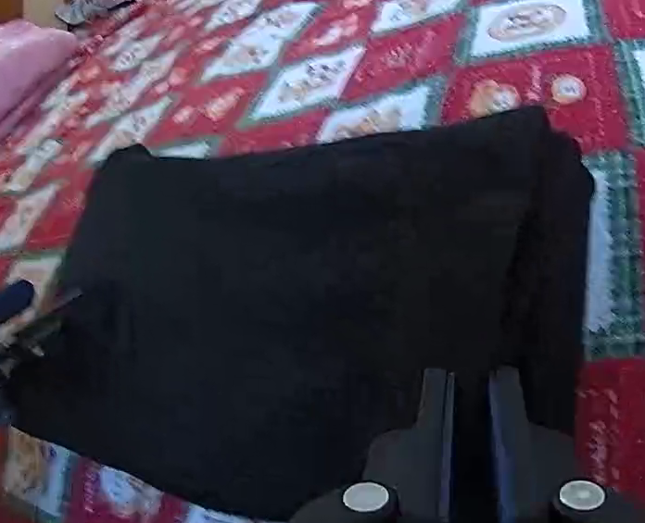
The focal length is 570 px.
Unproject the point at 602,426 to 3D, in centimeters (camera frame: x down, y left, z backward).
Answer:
(5.0, -8.0, -14.7)

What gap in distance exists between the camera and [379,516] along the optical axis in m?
0.07

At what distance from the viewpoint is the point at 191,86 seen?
509 mm

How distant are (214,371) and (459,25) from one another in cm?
29.1

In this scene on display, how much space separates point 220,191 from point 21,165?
1.686ft

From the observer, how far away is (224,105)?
44.1cm

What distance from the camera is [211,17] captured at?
2.241 ft

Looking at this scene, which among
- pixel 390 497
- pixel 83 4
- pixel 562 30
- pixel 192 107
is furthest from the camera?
pixel 83 4

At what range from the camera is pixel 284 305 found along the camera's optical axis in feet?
0.63

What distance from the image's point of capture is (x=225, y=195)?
24.7cm

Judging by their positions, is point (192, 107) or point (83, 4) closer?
point (192, 107)

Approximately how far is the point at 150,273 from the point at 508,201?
6.17 inches

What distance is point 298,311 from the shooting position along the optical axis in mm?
188

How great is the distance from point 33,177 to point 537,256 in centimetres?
57.0

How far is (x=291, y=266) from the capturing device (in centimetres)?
20.1

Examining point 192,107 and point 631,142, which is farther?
point 192,107

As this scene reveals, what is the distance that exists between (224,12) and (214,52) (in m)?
0.14

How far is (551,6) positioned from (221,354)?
29.9 centimetres

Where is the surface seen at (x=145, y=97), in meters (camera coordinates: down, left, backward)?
(-0.166, 0.193, -0.563)

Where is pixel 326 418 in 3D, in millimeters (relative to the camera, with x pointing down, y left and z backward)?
(46, 0, -164)

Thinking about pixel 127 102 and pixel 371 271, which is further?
pixel 127 102

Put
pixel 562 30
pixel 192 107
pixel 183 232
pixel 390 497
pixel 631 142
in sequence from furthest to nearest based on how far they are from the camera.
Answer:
pixel 192 107, pixel 562 30, pixel 183 232, pixel 631 142, pixel 390 497

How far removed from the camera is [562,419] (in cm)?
13.6
